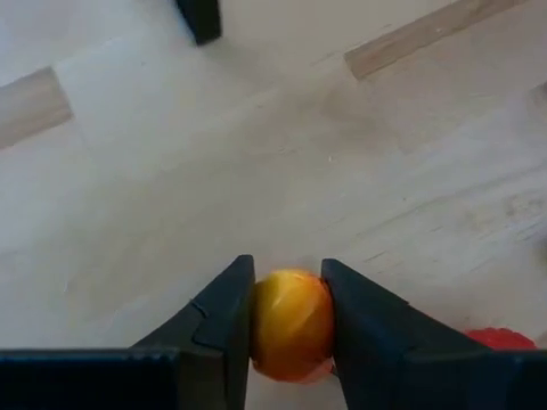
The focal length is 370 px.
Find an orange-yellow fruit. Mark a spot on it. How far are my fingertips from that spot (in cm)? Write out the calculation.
Where the fingertips would meet: pixel (288, 273), depth ≈ 11.0 cm
Orange-yellow fruit: pixel (292, 336), depth ≈ 8.8 cm
Forward = object depth - fingertip depth = 8.8 - 11.0 = -2.2 cm
Right of the fingertips ≈ -0.1 cm
Down from the fingertips ≈ 1.2 cm
Total distance = sqrt(forward^2 + right^2 + down^2) = sqrt((-2.2)^2 + (-0.1)^2 + 1.2^2) = 2.5 cm
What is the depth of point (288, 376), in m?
0.091
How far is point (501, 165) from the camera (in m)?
0.131
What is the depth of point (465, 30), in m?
0.141
